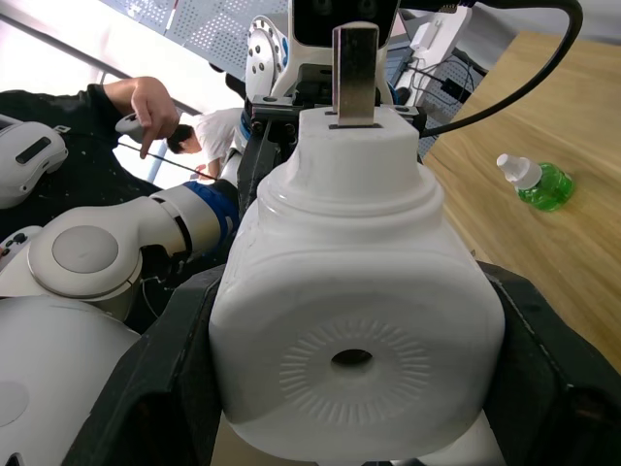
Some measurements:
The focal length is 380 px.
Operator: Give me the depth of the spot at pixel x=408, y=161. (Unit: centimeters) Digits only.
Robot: 6.9
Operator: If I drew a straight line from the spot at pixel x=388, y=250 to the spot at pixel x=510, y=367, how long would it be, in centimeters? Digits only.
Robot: 3.3
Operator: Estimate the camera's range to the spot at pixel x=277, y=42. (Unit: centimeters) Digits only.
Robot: 27.8
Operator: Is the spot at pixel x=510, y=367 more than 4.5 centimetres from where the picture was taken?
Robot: yes
